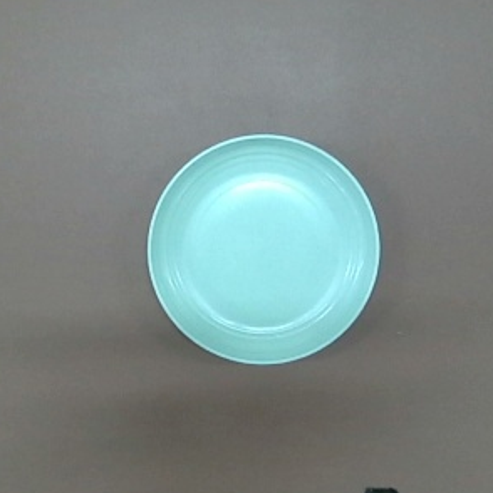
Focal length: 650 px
Q1. is the green plate located at 264,249 thinner than 30 cm across
True or false?
A1. True.

